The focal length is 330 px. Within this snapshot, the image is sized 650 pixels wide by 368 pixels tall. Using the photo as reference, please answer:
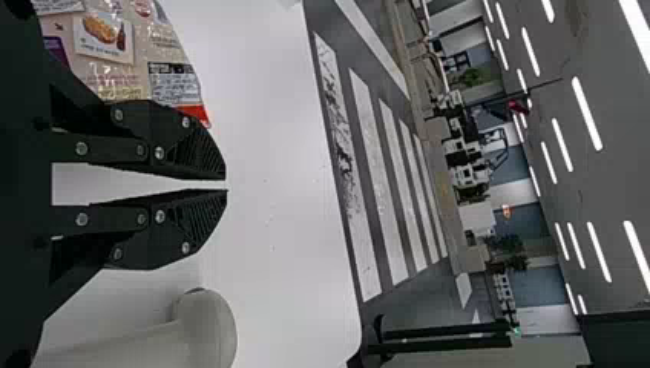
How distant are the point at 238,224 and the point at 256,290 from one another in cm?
7.7

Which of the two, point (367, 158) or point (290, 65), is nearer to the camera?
point (290, 65)

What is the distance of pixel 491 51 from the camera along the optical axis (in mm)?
13738

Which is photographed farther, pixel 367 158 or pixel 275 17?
pixel 367 158

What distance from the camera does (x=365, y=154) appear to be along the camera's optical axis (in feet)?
10.69

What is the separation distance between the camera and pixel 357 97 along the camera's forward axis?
11.538ft

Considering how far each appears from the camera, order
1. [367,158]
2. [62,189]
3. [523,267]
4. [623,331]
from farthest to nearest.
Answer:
[523,267]
[367,158]
[623,331]
[62,189]

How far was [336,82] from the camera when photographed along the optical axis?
10.003 ft

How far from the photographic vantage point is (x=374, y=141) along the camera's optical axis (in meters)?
3.66

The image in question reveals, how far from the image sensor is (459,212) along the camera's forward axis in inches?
314.87

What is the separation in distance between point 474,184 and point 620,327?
8.34 meters

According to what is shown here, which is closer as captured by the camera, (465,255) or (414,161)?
(414,161)

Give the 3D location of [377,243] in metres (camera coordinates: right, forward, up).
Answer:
(0.424, 2.967, -0.539)

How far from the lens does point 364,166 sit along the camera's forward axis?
3140 millimetres

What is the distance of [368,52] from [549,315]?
519.35 inches

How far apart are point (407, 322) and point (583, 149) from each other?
5.34 m

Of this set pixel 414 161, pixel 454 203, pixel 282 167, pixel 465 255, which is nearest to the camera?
pixel 282 167

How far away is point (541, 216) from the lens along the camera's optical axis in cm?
1312.3

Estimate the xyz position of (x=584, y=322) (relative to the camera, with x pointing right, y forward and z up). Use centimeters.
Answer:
(93.1, 120.7, -51.3)

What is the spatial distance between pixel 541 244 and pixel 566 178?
20.349 ft

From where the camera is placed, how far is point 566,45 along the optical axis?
5.46 m

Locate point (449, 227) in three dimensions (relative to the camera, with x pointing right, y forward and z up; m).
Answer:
(2.373, 6.596, -0.897)

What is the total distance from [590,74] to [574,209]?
179.31 inches
